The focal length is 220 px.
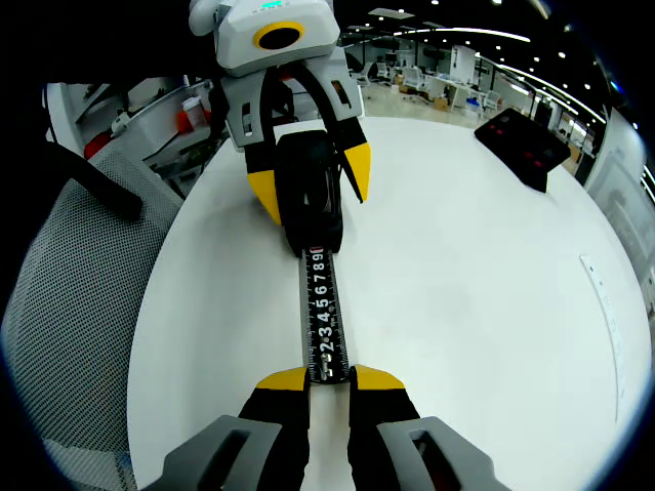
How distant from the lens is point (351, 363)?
0.406 ft

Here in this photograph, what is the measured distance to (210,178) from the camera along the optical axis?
0.30 m

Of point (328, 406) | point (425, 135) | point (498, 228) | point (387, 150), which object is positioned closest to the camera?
point (328, 406)

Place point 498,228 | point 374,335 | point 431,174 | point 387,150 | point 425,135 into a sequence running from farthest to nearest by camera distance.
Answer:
1. point 425,135
2. point 387,150
3. point 431,174
4. point 498,228
5. point 374,335

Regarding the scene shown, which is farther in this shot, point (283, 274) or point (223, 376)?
point (283, 274)

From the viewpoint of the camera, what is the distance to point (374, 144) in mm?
323

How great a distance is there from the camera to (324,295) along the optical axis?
14.2 centimetres

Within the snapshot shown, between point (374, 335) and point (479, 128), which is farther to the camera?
point (479, 128)

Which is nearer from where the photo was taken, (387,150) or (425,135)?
(387,150)

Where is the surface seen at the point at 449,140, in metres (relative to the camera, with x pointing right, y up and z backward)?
(0.244, 0.216, -0.352)

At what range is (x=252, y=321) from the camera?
0.15 metres

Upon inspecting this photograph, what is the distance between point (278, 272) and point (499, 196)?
309 millimetres

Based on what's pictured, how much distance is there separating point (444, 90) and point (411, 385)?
4490 mm

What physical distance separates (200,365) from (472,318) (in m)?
0.21

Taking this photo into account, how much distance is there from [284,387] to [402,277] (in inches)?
4.82

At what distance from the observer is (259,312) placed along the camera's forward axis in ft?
0.50

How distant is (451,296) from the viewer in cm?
14.8

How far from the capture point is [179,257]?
193 millimetres

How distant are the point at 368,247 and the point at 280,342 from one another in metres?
0.11

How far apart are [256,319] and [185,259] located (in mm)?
113

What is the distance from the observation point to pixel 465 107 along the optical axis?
9.297ft

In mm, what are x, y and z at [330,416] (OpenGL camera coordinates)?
(1, -103, -102)

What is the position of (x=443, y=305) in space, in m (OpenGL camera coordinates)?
(0.088, -0.045, -0.144)
